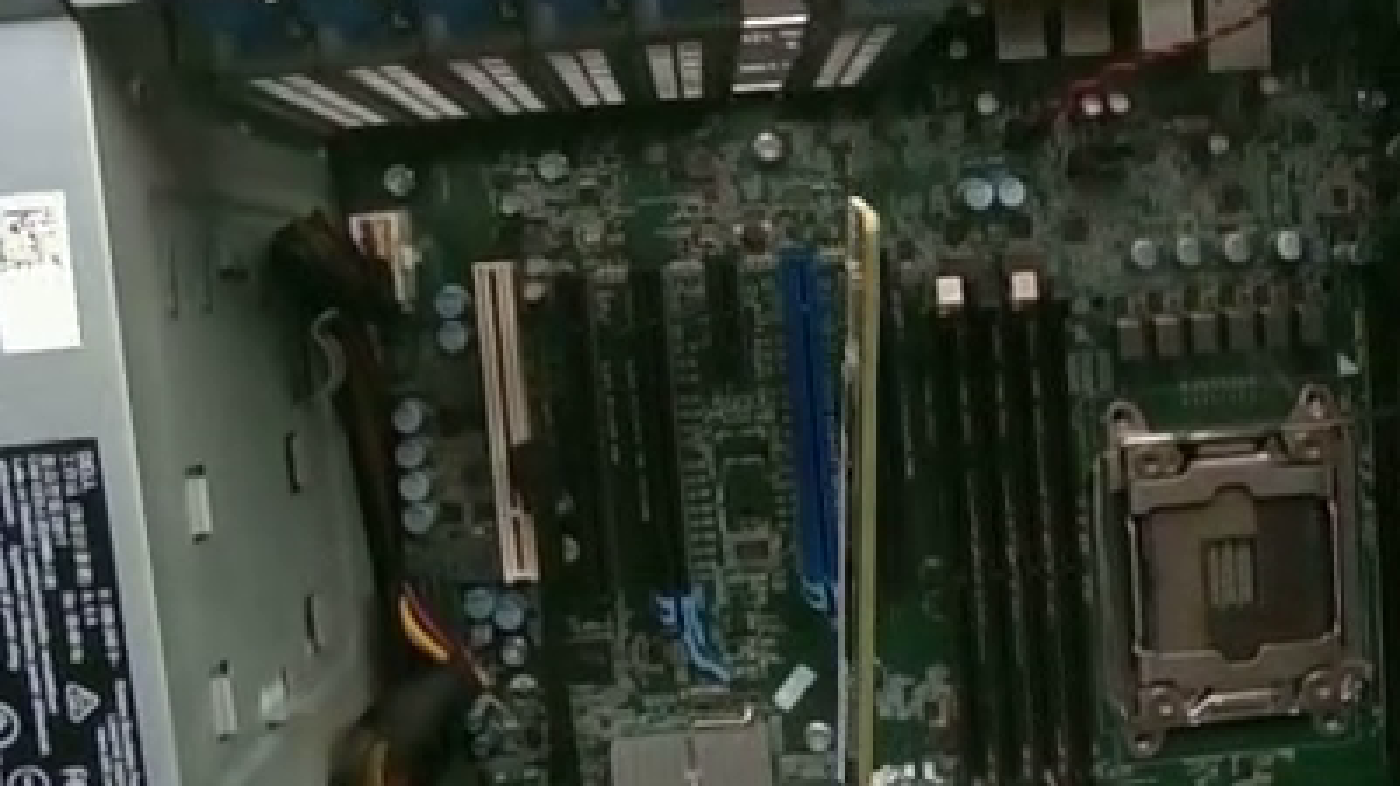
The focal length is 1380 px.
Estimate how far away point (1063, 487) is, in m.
0.390
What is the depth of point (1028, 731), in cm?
39.2
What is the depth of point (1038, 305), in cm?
38.2
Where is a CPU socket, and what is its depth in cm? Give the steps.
Location: (1227, 529)
Edges: (1218, 430), (1238, 720)
Size in pixels = √((1238 − 1218)² + (720 − 430)²) = 291 px
Actual size ≈ 8.4 cm
Depth = focal length × actual size / size in pixels = 1380 × 8.4 / 291 = 39.8 cm
